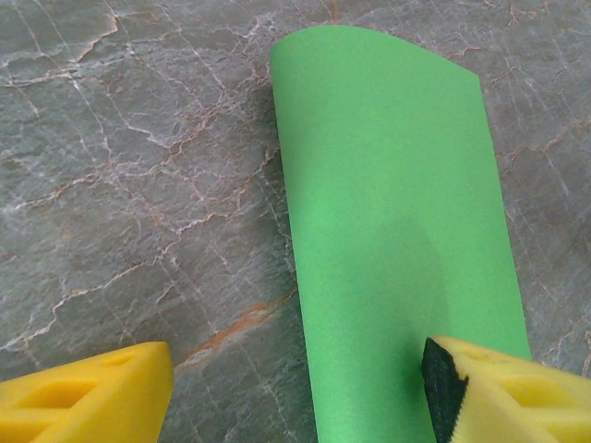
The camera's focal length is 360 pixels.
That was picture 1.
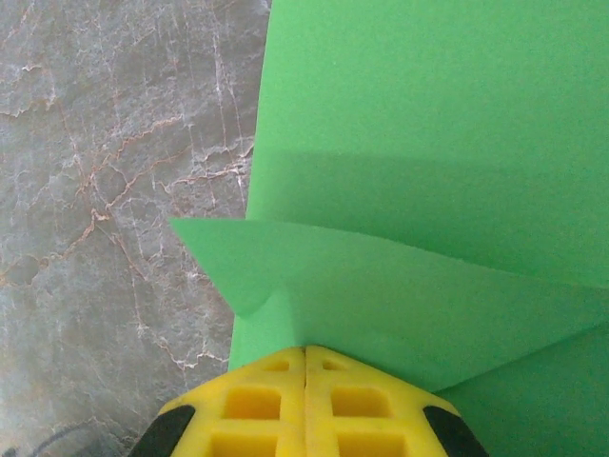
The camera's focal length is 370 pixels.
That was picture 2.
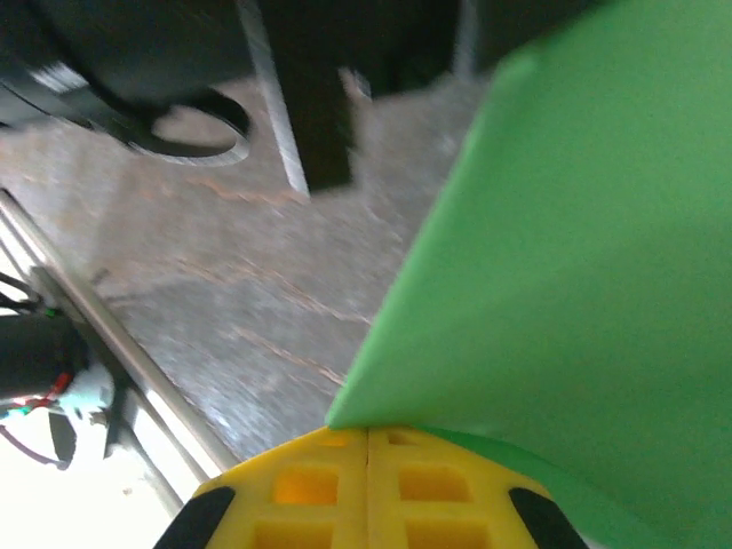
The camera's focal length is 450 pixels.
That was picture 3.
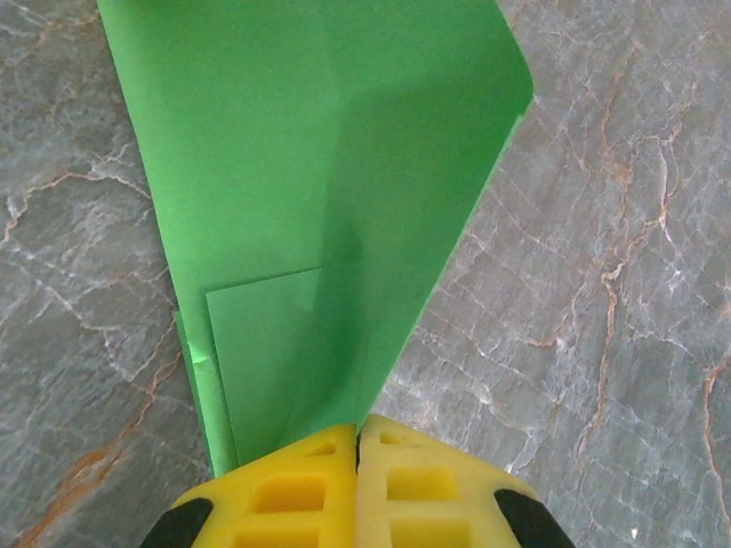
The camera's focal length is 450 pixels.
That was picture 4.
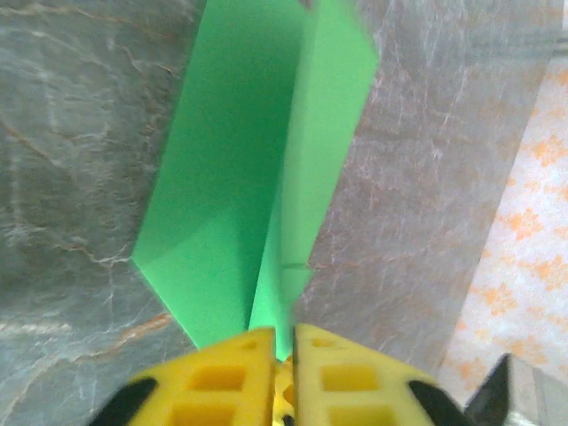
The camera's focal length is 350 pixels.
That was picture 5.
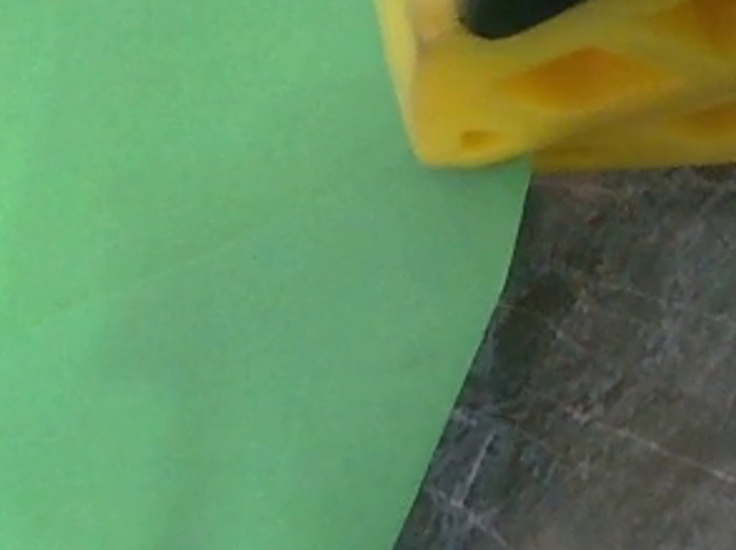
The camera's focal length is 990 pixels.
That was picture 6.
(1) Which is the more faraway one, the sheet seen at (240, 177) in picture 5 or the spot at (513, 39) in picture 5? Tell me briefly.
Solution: I'd go with the spot at (513, 39) in picture 5.
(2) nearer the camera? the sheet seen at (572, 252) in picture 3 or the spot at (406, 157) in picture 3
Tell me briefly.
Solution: The sheet seen at (572, 252) in picture 3, it seems.
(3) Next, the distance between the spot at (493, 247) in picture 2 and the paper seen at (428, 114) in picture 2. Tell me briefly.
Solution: roughly 0.028 m
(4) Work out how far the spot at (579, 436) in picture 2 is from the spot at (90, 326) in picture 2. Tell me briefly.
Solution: That's roughly 0.174 m.
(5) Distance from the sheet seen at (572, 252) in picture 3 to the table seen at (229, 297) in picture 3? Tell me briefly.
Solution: 0.161 m
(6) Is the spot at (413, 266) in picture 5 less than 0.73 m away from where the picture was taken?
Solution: yes
